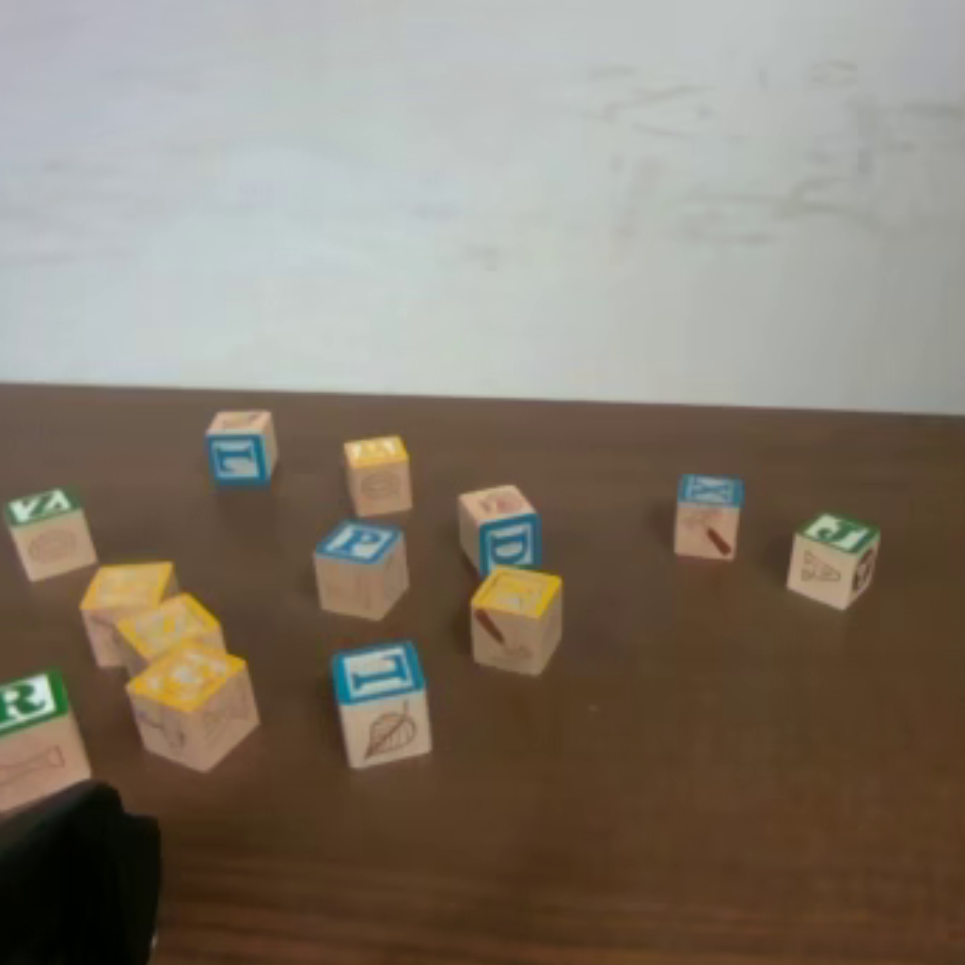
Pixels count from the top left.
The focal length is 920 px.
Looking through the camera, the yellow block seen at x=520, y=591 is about 376 millimeters away.
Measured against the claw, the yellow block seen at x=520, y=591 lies left.
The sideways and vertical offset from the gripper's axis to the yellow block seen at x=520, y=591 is 26 millimeters to the left and 117 millimeters down.
